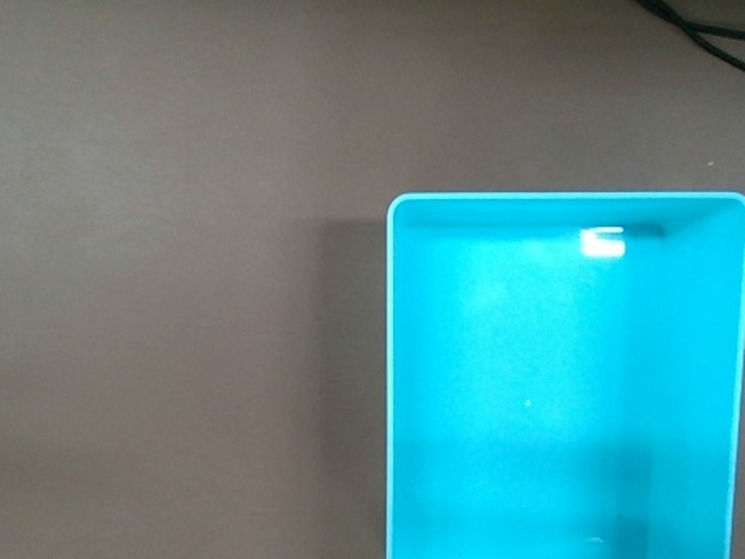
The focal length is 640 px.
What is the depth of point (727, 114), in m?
0.505
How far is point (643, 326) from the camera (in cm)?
52.2
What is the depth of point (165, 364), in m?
0.539
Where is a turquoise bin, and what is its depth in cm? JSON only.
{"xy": [569, 324], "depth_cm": 52.5}
